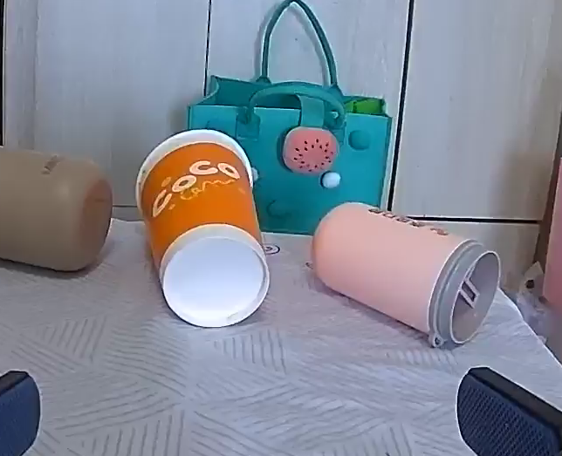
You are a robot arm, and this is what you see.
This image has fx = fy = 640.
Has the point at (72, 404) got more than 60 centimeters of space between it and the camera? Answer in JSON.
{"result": false}
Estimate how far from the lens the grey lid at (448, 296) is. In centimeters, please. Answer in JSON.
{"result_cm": 35.2}
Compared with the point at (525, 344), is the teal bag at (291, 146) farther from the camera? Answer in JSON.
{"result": true}
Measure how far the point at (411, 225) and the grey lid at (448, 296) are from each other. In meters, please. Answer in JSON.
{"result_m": 0.053}
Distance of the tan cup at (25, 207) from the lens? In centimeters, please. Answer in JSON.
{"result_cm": 37.9}
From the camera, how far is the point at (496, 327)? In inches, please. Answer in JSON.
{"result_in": 15.6}
